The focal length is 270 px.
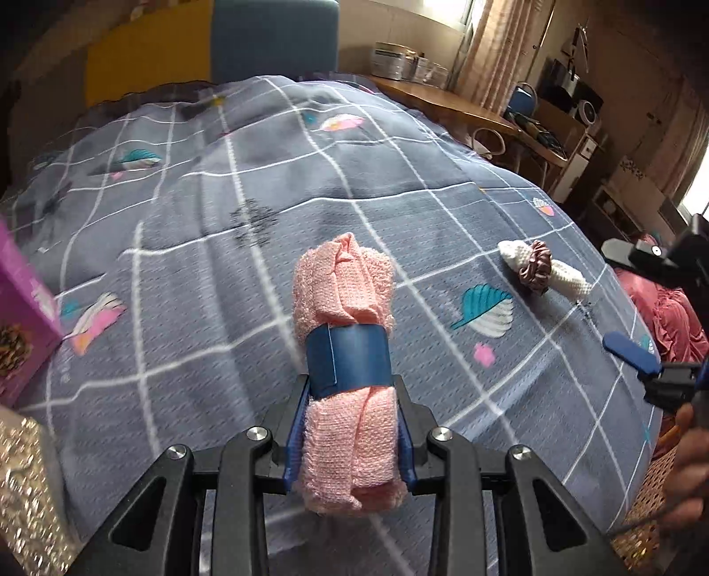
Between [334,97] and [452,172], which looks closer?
[452,172]

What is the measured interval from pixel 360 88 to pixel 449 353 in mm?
825

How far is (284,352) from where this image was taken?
165 millimetres

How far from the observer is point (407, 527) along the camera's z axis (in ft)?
0.372

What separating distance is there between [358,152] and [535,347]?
0.293 m

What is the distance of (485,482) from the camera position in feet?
0.199

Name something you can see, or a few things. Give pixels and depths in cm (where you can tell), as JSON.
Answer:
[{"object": "blue band", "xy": [350, 359]}, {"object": "rolled pink towel", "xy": [346, 301], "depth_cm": 11.4}]

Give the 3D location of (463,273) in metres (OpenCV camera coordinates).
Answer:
(0.106, -0.033, 0.232)

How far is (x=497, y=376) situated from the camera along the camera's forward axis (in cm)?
17.8

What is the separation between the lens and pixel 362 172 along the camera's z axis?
282 mm

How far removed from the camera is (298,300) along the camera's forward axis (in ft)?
0.412

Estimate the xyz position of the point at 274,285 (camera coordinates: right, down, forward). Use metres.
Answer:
(-0.053, -0.017, 0.190)

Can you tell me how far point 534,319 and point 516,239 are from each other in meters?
0.120

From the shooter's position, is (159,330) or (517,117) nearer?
(159,330)

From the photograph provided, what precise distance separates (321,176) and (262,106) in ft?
0.724

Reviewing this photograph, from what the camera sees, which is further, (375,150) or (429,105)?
(429,105)

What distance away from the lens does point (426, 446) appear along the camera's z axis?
7.1cm

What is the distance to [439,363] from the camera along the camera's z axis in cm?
17.8
